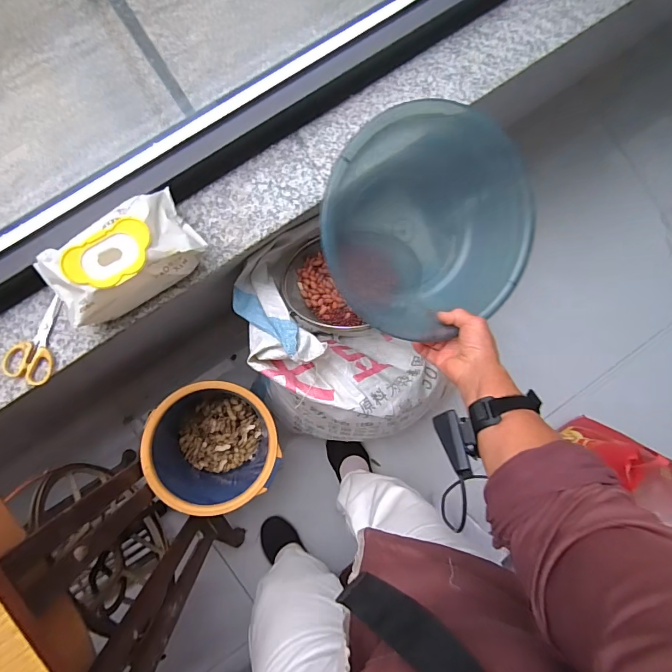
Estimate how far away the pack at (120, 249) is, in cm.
54.5
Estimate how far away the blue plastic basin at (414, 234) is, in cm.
57.0
